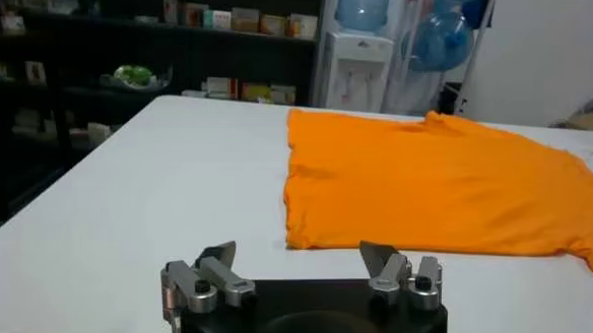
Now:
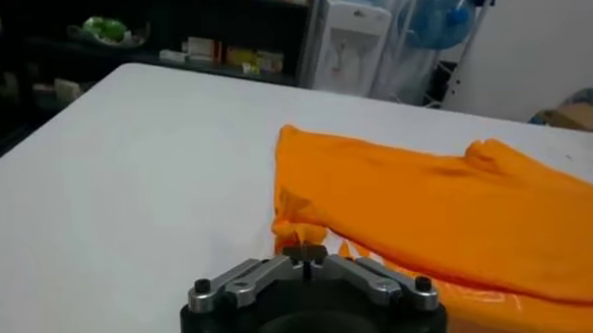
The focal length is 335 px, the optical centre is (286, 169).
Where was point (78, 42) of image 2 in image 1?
[110, 88]
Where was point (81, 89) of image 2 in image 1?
[111, 130]
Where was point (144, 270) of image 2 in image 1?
[194, 239]
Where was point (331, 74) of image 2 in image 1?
[341, 101]
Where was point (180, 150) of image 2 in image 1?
[213, 158]
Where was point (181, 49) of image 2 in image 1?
[201, 88]
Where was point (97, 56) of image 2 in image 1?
[126, 100]
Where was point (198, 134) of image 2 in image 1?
[226, 146]
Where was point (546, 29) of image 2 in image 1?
[547, 45]
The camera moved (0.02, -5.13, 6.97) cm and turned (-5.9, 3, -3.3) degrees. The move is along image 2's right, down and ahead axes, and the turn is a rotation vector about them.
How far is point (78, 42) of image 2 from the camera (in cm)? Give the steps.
In image 1: (110, 88)
Lens distortion: small
Without the rotation = (110, 88) rotated by (5.9, -3, 3.3) degrees = (87, 36)
Shift in x = 87 − 78 = 9 px, too small to triangulate
Depth by eye ≈ 165.5 cm
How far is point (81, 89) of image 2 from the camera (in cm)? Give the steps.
In image 1: (111, 130)
Lens distortion: small
Without the rotation = (111, 130) rotated by (5.9, -3, 3.3) degrees = (88, 82)
Shift in x = 88 − 81 = 7 px, too small to triangulate
Depth by eye ≈ 180.1 cm
